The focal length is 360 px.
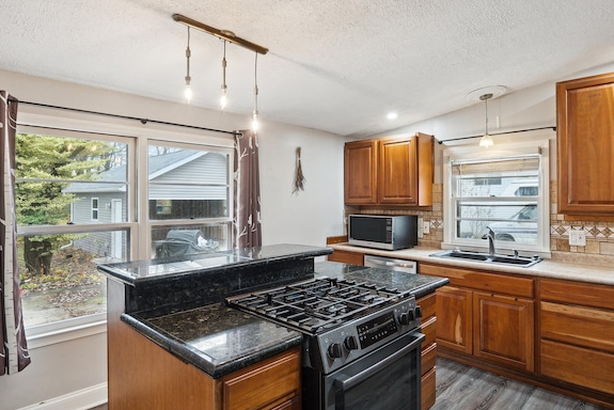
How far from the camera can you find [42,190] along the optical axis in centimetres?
241

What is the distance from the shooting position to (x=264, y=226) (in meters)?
3.62

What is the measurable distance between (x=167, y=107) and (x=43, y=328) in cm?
179

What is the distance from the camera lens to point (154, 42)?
204 centimetres

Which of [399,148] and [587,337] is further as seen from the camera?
[399,148]

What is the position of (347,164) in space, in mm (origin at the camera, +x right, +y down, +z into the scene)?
(493, -486, 4375)

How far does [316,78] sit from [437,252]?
6.81ft

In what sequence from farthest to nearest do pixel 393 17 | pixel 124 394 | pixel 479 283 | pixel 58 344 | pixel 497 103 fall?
pixel 497 103 → pixel 479 283 → pixel 58 344 → pixel 393 17 → pixel 124 394

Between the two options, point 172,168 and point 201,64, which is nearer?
point 201,64

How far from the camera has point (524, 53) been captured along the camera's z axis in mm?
2567

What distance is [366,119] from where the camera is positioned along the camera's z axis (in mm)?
3859

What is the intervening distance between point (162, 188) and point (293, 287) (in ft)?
5.19

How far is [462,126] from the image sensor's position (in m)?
3.75

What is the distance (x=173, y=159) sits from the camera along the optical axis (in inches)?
120

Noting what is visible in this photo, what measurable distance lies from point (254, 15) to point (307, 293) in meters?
1.48

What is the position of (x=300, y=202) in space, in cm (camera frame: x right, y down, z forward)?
(-7, -3, 398)

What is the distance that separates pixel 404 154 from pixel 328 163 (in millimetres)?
923

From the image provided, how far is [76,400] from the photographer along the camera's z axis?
96.2 inches

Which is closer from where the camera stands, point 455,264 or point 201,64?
point 201,64

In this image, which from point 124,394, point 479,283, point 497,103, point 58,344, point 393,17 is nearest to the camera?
point 124,394

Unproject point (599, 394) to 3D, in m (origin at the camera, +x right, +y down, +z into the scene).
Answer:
(2.04, 1.32, 2.50)

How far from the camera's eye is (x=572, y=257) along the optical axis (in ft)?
10.1

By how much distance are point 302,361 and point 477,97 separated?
3036 millimetres
